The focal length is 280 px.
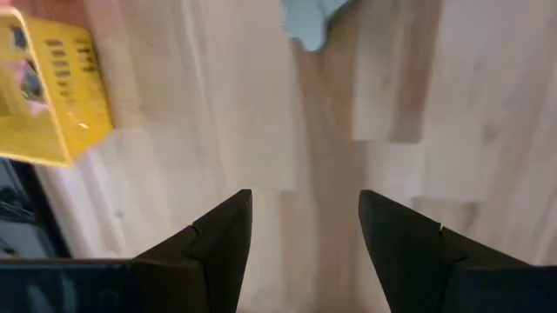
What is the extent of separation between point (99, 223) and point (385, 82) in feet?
1.10

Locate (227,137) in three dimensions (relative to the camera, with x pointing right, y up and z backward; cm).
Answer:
(-4.3, 1.8, -23.1)

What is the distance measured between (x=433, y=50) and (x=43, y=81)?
25.8cm

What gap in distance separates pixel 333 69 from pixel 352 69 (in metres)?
0.01

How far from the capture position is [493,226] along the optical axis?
0.20m

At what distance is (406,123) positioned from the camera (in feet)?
0.61

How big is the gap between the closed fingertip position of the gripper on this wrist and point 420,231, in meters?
0.05

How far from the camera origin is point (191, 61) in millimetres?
214

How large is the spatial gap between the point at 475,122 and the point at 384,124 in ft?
0.18

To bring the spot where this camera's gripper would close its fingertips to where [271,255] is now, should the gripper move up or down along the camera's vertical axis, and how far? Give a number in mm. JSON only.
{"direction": "down", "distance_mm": 71}

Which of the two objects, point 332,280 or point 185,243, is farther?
point 332,280

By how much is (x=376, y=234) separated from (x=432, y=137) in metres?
0.12

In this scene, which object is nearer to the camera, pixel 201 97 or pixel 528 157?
pixel 528 157

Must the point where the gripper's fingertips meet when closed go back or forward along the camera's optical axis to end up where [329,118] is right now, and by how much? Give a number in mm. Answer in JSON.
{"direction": "forward", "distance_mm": 91}

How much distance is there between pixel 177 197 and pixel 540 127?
0.28m

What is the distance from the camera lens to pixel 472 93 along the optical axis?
169mm

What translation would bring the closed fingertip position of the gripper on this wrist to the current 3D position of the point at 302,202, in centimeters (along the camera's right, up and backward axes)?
(0.8, -1.6, -12.4)

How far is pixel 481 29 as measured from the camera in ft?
0.51

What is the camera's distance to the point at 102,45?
232 mm

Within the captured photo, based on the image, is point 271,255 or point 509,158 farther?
point 271,255

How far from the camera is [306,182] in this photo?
22.5cm

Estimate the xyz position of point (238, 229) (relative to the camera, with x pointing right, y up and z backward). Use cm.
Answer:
(-1.2, -2.0, -8.1)

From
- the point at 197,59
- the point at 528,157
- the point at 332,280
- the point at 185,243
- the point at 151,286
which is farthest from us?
the point at 332,280

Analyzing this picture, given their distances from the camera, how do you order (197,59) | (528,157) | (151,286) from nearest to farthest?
(151,286) → (528,157) → (197,59)

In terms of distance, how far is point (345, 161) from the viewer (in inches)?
8.23

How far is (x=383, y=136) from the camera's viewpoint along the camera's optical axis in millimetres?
194

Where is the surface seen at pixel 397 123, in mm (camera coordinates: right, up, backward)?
(78, 24, -188)
